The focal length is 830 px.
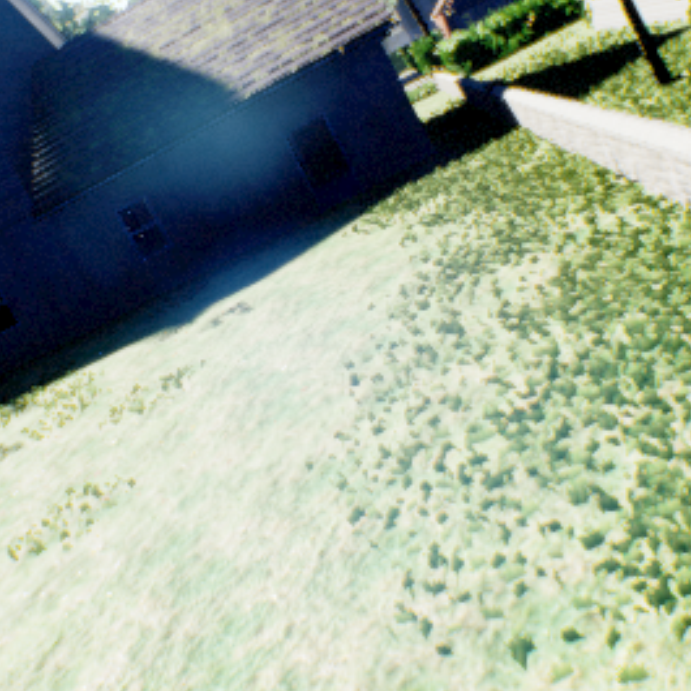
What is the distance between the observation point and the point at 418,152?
20535 millimetres

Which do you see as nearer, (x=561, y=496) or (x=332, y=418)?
(x=561, y=496)

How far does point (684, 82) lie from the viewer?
14.0 metres

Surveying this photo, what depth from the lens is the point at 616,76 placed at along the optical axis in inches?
698

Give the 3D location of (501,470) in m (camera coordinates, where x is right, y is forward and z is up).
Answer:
(0.99, 5.83, -0.76)

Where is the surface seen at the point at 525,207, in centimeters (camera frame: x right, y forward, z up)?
(238, 1150, 195)

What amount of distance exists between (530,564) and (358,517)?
1.61 metres

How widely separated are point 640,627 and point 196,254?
60.7ft

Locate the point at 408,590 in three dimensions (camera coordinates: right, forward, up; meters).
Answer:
(0.33, 5.29, -1.39)

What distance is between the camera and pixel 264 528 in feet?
22.6

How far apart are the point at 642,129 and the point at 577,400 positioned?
4.15 metres

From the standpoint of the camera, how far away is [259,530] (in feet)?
22.6

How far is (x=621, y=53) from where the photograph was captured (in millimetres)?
20632

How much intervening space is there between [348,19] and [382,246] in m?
8.55

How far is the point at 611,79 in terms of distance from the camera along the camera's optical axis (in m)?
17.4

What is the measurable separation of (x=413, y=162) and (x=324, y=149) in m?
8.07

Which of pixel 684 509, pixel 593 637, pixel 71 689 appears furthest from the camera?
pixel 71 689

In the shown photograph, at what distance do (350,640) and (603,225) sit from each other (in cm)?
610

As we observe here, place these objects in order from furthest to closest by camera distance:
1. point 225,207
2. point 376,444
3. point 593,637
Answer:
1. point 225,207
2. point 376,444
3. point 593,637

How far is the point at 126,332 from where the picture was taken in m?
19.0

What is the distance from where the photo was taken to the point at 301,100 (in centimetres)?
2017

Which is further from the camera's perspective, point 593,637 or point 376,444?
point 376,444

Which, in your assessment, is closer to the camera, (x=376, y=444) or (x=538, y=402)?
(x=538, y=402)
